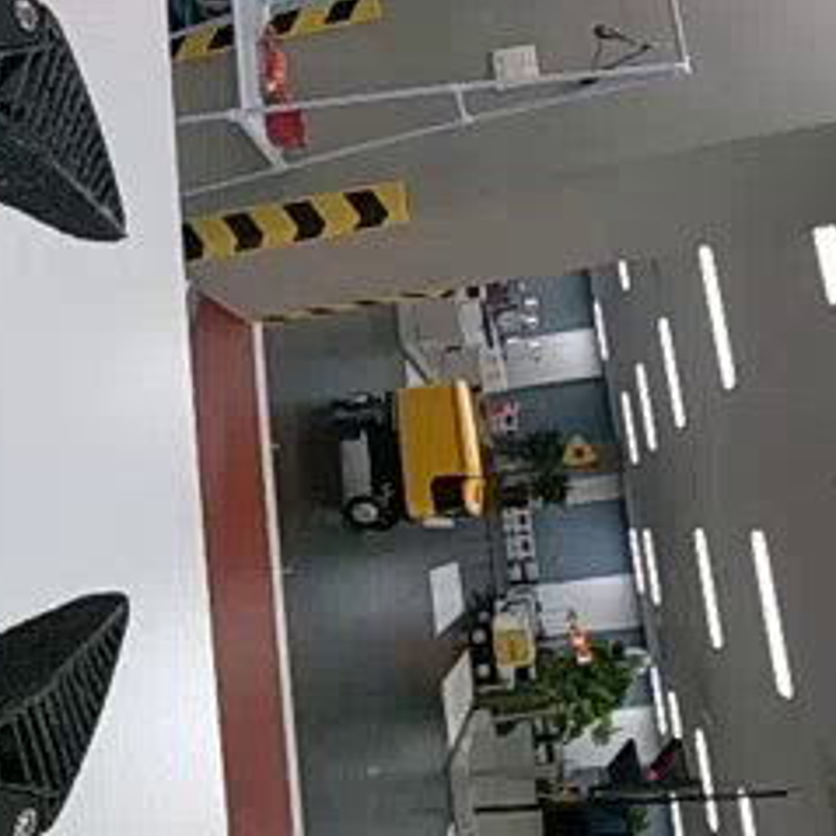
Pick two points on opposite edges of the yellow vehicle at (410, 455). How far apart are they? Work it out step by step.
Physical span ≈ 71.0 cm
Endpoints: (402, 389), (418, 518)
Span in pixels = √((418 - 402)² + (518 - 389)²) = 130 px
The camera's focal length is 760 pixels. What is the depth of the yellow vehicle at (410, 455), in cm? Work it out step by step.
Depth = focal length · physical span / span in pixels = 760 · 71.0 / 130 = 415.1 cm
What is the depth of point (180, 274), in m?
0.644
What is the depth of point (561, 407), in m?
10.540
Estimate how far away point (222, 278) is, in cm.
254.3
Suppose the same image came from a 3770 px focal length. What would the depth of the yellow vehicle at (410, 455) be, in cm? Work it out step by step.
Depth = focal length · physical span / span in pixels = 3770 · 71.0 / 130 = 2059.0 cm
